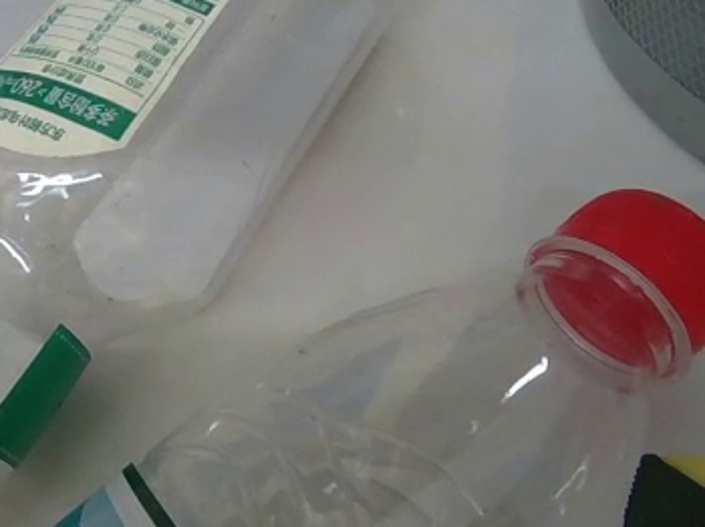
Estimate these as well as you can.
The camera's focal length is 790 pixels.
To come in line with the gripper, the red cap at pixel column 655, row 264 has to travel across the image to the left.
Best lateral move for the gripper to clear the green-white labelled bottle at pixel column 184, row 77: right.
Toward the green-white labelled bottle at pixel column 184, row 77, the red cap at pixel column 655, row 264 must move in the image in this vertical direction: up.
